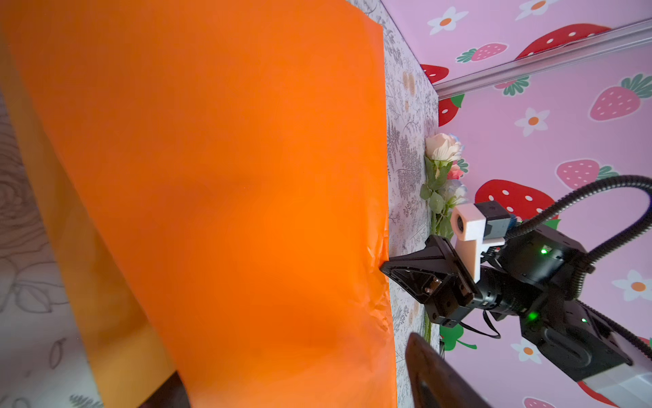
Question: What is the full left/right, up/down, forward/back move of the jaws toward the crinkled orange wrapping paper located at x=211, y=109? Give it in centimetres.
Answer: Left 5.2 cm; up 8.0 cm; forward 6.4 cm

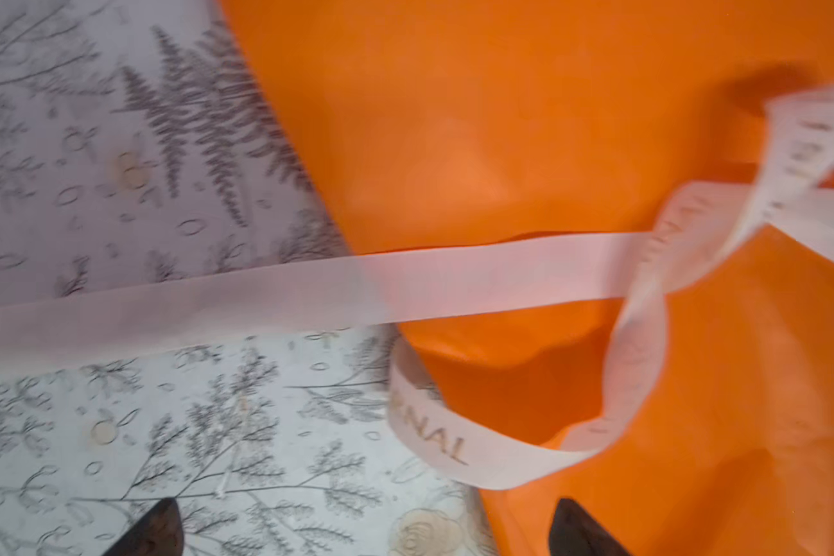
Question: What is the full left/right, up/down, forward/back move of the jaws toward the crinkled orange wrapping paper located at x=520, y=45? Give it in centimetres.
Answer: Right 5.6 cm; up 8.7 cm; forward 10.8 cm

